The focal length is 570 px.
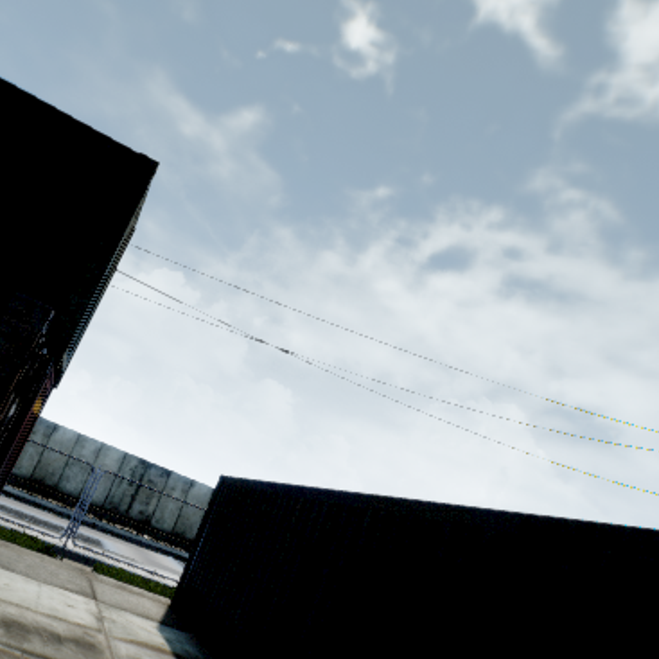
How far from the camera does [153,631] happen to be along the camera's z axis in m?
9.00

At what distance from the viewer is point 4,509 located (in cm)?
1785

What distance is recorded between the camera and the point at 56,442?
2585 centimetres

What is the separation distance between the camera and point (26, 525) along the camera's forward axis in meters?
14.8

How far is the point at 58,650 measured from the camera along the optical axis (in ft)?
20.3

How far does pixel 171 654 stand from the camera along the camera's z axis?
8061mm

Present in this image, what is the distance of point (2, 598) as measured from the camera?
7237 mm
